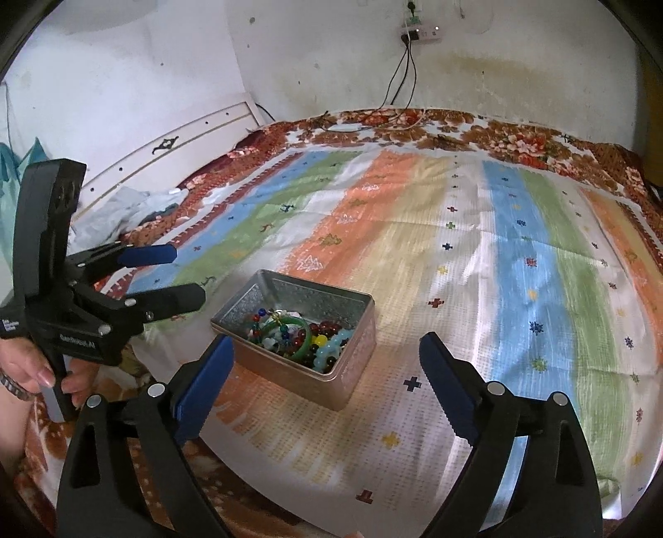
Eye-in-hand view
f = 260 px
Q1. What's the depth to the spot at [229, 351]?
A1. 10.4 cm

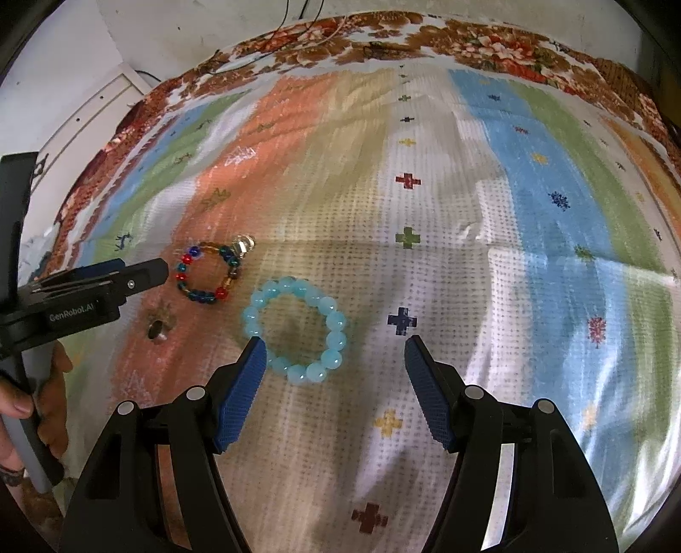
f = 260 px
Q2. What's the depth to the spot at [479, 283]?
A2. 14.2 cm

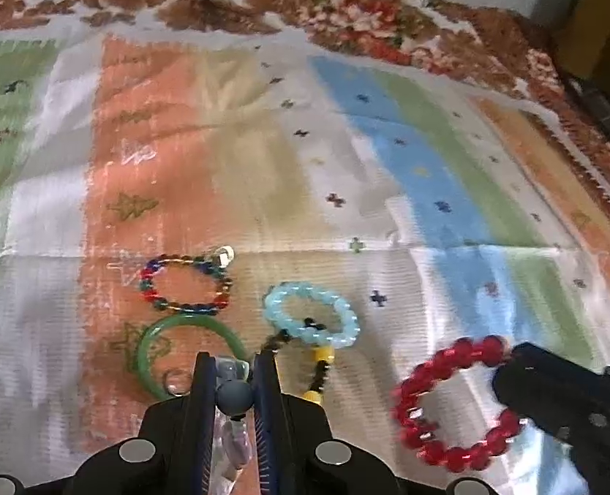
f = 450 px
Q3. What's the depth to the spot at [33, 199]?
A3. 32.0 cm

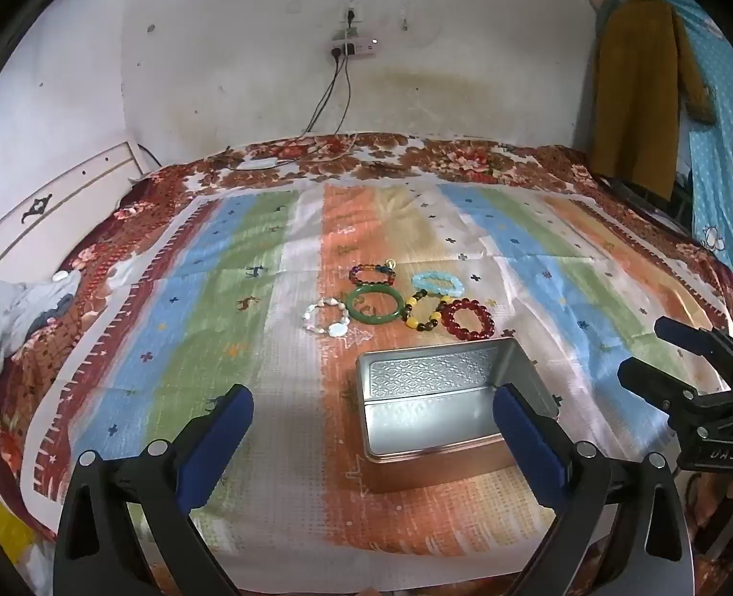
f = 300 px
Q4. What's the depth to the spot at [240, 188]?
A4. 77.9 cm

